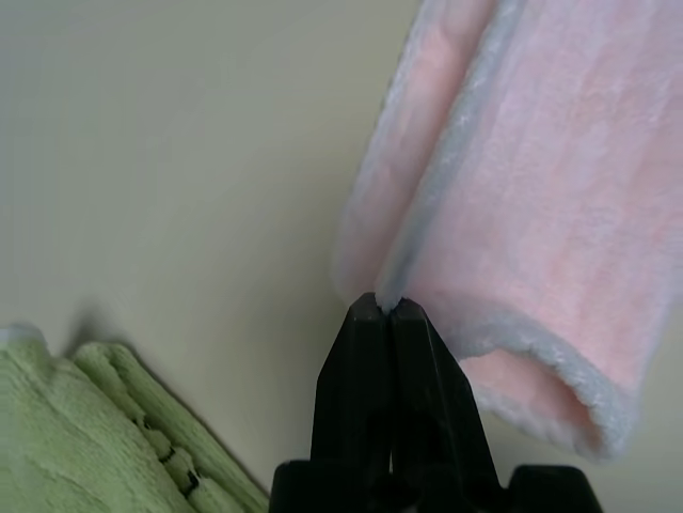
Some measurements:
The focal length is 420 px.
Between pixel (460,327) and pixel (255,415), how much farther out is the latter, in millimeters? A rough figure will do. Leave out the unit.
57
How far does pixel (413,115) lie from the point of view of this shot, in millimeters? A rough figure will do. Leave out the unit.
153
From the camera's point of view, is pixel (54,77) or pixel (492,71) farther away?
pixel (54,77)
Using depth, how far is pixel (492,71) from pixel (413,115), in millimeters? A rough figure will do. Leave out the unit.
30
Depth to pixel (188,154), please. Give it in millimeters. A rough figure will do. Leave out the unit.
214
